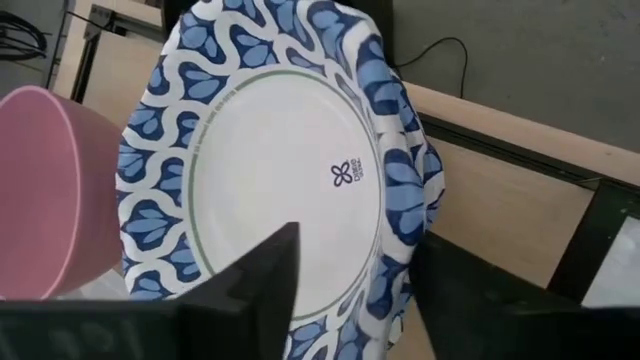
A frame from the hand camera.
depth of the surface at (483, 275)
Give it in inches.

2.7

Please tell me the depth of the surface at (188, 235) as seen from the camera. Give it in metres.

0.172

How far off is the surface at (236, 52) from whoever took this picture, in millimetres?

147

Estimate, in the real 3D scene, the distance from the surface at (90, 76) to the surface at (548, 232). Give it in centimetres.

75.1

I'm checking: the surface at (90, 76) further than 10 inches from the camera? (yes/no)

Yes

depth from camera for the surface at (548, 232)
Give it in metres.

0.277

